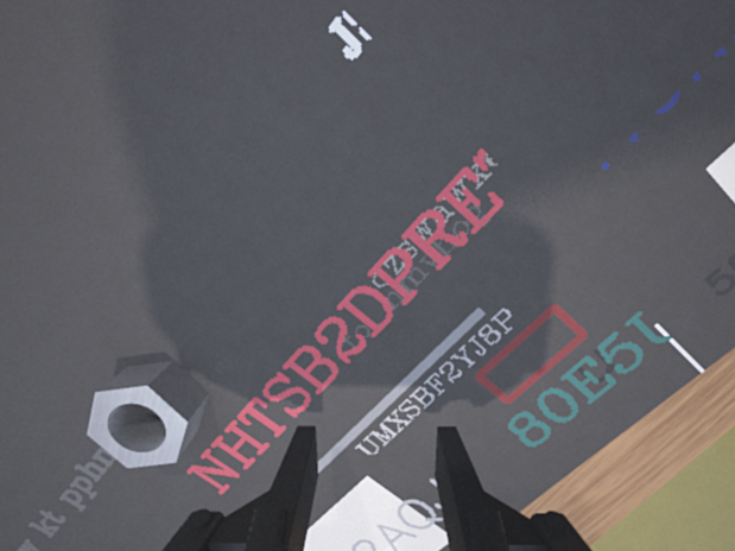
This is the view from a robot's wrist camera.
Question: Can you tell if the nut @ (140,428) is closer to the camera than the spot at (724,84)?
Answer: no

Question: What's the straight distance from the spot at (59,36) over to the nut @ (140,428)?
Answer: approx. 13.3 cm

Question: does the spot at (311,157) sit closer to the lens than the spot at (74,343) does
Answer: yes

Question: Can you tell how far the spot at (373,73) is from the camera?
Answer: approx. 11.0 cm

Question: What's the depth of the spot at (59,36) in this frame?
Answer: approx. 11.0 cm

Question: What's the depth to the spot at (331,426)?
Answer: approx. 14.6 cm

